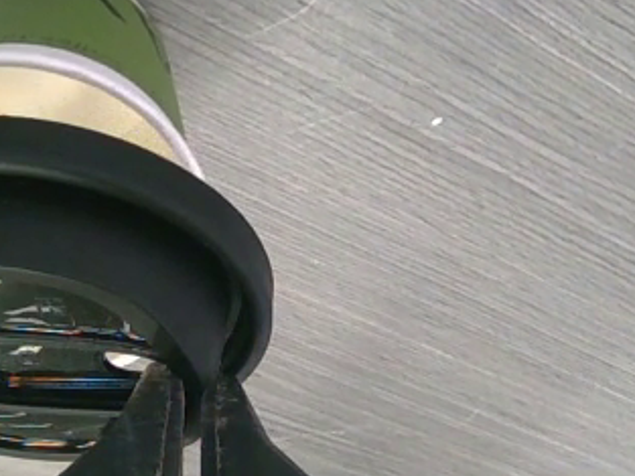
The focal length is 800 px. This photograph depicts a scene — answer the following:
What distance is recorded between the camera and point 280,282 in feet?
1.085

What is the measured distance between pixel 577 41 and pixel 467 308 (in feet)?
0.389

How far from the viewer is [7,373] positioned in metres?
0.143

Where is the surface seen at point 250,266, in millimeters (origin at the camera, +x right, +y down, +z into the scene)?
(-11, 5, 133)

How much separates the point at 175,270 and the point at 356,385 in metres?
0.256

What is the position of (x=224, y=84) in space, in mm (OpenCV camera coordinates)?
(-33, -53, 279)

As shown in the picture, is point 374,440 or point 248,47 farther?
point 374,440

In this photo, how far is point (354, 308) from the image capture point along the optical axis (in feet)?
1.129

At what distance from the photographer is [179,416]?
0.368 feet

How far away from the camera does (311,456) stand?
1.298 ft

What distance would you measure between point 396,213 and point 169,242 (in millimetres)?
201

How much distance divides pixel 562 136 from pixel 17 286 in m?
0.237

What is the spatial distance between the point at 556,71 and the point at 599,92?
0.75 inches

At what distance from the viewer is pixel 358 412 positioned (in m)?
0.381

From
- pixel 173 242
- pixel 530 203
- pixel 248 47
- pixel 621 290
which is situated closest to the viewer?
pixel 173 242

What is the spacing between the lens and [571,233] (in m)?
0.337

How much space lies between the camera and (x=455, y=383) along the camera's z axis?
378 millimetres

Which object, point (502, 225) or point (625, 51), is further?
point (502, 225)

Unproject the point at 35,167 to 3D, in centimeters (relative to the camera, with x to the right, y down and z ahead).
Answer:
(-4.1, -1.0, 11.2)

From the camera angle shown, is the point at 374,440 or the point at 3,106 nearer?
the point at 3,106

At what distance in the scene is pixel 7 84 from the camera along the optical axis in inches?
5.44

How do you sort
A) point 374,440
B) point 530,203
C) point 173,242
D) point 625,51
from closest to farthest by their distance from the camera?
point 173,242
point 625,51
point 530,203
point 374,440

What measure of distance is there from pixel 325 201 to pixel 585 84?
100 millimetres
